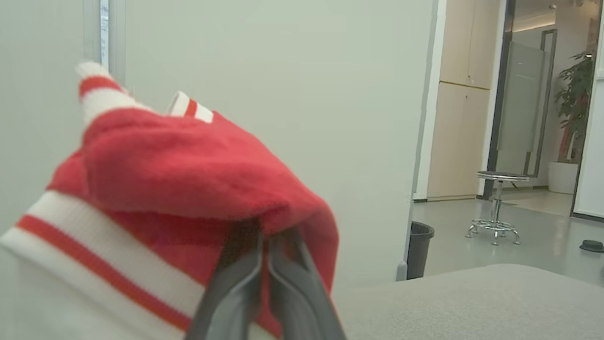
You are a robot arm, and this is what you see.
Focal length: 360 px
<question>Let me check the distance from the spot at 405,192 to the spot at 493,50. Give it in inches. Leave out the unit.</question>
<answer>133.6</answer>
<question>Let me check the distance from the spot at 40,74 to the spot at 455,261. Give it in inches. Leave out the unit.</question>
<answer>85.7</answer>
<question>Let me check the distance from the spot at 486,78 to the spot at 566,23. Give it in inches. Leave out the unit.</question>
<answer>33.3</answer>
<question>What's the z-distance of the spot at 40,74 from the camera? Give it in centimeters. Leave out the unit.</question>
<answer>69.4</answer>
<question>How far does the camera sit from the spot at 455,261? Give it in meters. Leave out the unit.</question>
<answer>2.171</answer>
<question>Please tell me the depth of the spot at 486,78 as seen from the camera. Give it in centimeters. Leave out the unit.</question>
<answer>400.8</answer>
